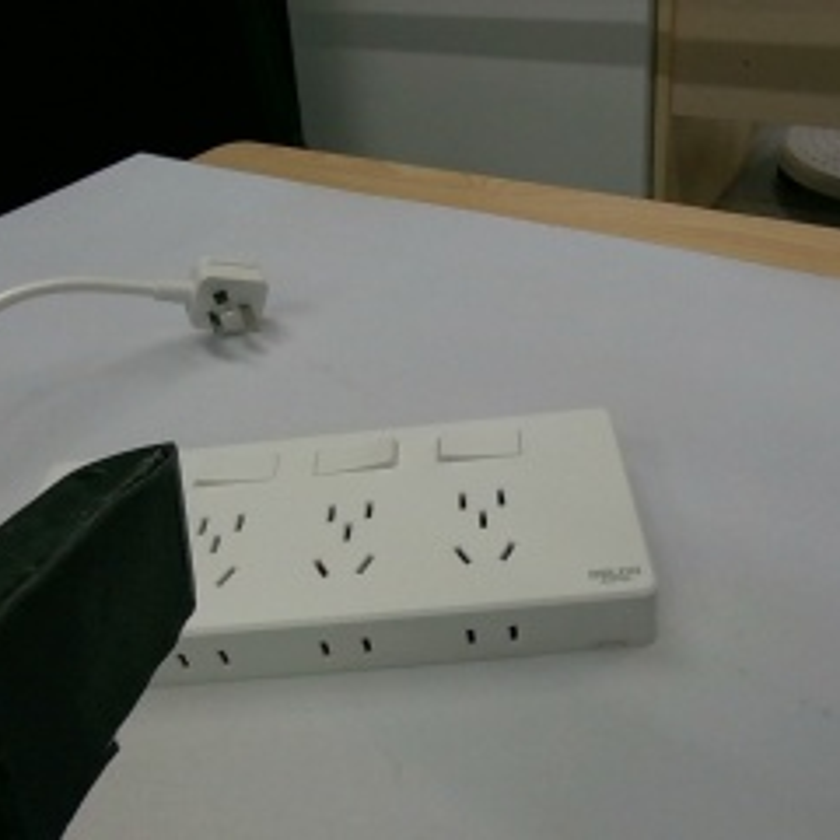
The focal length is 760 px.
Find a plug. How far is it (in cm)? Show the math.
Position in the image: (229, 302)
Endpoints: (218, 334), (236, 262)
Size in pixels = √((236 − 218)² + (334 − 262)²) = 74 px
Physical size ≈ 3.7 cm
Distance = focal length × physical size ÷ size in pixels = 760 × 3.7 ÷ 74 = 38.0 cm
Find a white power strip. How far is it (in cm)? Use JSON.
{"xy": [432, 544], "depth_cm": 23.7}
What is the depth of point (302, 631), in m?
0.220
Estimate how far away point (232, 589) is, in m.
0.231
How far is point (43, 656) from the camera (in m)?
0.065
